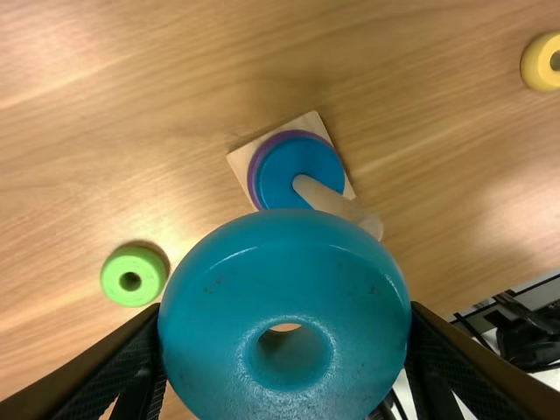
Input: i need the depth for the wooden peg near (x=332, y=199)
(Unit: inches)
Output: The depth is 6.3 inches.
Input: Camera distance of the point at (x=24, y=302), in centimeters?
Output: 29.9 centimeters from the camera.
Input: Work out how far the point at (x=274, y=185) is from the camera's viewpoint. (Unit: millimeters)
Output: Depth: 254 millimeters.
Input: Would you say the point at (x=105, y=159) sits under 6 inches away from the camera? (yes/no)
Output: No
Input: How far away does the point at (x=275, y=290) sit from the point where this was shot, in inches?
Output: 2.9 inches or so.
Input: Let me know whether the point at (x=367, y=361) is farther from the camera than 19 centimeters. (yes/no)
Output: No
